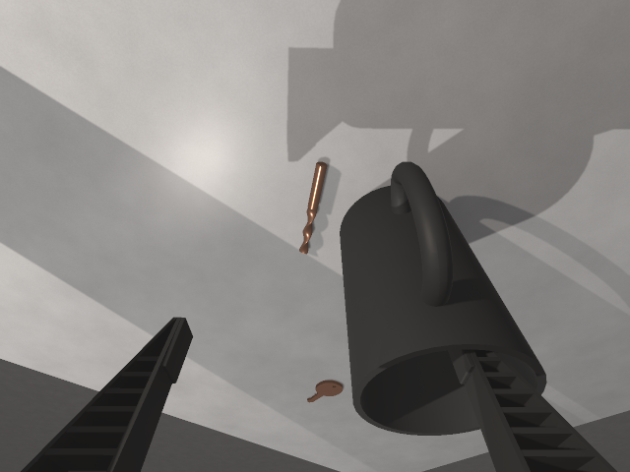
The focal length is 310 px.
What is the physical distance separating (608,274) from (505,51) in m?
0.192

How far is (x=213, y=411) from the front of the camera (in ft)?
1.234

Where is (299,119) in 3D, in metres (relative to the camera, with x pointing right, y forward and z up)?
(-0.008, 0.166, 0.062)

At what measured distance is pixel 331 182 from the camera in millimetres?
189

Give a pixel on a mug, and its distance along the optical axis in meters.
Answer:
(415,317), 0.114 meters

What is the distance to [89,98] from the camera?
0.162 m

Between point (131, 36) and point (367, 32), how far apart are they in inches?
4.30

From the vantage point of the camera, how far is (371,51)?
147mm

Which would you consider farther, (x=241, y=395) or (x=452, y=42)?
(x=241, y=395)

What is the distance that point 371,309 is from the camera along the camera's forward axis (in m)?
0.130

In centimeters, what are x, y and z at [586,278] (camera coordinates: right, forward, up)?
(20.3, 23.4, -3.2)

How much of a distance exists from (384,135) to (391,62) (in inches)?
1.38

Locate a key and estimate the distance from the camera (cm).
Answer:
(326, 389), 33.4 cm

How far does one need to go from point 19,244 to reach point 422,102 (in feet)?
0.926

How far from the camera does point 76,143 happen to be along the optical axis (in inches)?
6.93

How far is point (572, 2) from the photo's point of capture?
135mm

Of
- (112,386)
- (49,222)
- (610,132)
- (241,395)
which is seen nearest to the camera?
(112,386)

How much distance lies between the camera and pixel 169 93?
160mm

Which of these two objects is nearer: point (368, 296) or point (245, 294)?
point (368, 296)
